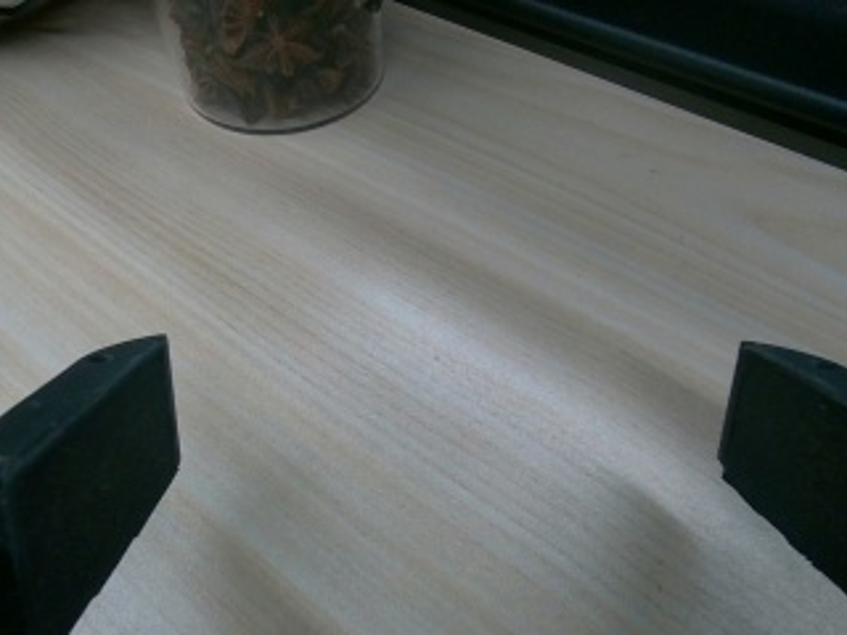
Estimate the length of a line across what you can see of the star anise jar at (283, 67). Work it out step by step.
Actual size ~ 5.8 cm
Edge pixels: (183, 67), (382, 67)
Size in the image = 382 - 183 = 199 px
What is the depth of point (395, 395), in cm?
11.9
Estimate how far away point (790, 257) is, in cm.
13.8
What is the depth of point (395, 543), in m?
0.10
